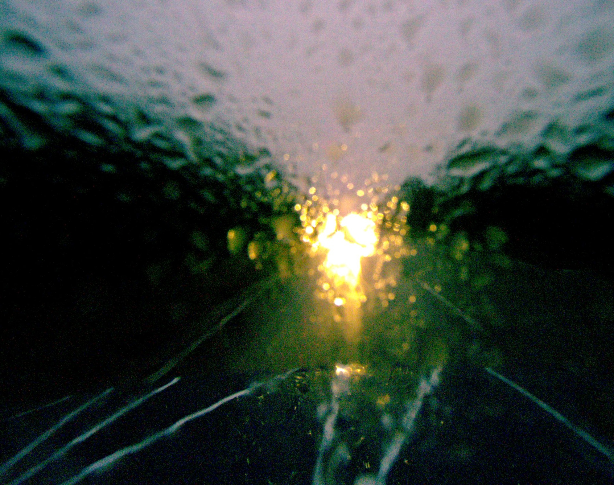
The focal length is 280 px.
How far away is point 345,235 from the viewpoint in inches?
987

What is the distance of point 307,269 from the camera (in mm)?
10301

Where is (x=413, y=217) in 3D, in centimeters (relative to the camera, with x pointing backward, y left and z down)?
(-4208, -1667, -387)

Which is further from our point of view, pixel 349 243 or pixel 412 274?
pixel 349 243

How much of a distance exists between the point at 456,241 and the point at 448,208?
6639mm

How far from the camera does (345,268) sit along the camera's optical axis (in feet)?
33.3

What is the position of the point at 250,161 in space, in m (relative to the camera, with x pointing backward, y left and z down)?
(-30.85, 5.98, -8.70)

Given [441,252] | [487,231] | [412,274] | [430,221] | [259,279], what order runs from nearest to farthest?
1. [412,274]
2. [259,279]
3. [441,252]
4. [487,231]
5. [430,221]

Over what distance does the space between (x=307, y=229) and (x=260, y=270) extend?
3976 centimetres

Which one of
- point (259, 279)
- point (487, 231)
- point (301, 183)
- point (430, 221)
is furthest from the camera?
point (301, 183)

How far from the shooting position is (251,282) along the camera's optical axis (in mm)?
8437

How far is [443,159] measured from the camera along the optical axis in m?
27.0

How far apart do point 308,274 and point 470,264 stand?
5712 millimetres

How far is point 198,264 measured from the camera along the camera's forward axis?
13677 mm

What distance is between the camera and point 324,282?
314 inches

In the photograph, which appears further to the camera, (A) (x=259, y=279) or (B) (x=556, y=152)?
(B) (x=556, y=152)

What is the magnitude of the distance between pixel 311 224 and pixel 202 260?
1385 inches

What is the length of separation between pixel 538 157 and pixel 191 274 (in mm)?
20182

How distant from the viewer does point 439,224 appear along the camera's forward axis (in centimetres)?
2909

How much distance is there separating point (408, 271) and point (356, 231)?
17.7m

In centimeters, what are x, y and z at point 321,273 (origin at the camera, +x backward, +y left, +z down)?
(-939, -52, 102)

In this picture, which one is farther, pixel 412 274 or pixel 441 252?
pixel 441 252

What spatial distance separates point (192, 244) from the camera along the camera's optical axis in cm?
1448
